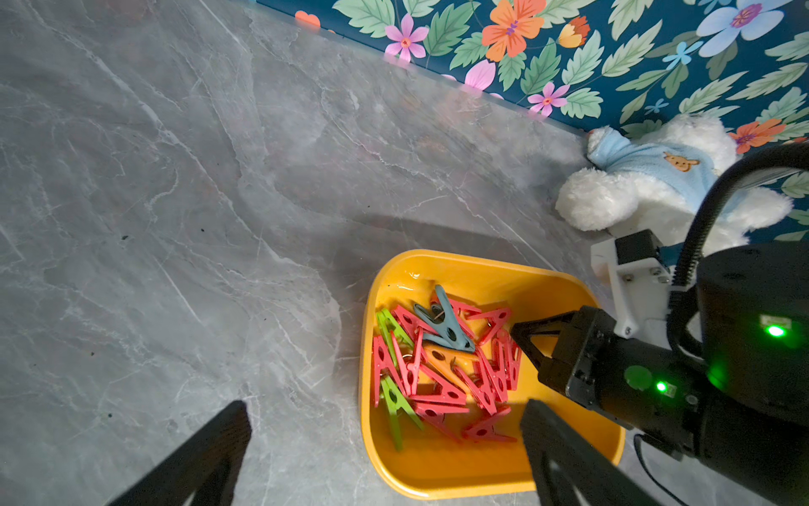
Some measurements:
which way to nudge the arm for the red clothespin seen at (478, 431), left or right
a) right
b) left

a

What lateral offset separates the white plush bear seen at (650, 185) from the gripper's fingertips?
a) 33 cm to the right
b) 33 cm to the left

a

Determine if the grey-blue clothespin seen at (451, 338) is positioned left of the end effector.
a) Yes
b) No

b

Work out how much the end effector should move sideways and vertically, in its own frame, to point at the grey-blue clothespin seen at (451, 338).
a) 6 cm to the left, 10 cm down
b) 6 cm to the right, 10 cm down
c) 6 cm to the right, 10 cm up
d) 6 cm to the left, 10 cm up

b

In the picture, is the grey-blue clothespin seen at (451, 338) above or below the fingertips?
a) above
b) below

a

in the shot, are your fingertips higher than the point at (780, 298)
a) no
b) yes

a

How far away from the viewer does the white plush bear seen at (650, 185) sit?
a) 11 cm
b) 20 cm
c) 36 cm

c

